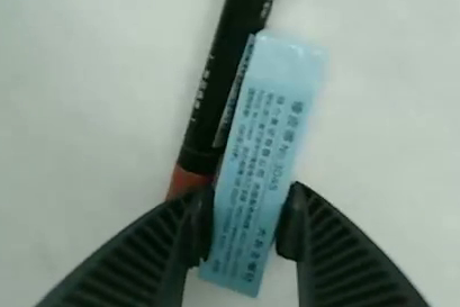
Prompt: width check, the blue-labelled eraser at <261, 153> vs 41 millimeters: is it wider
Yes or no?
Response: no

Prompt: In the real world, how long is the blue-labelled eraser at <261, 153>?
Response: Looks like 6.6 centimeters.

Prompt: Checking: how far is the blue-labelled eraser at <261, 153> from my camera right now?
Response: Depth: 12.4 centimeters.

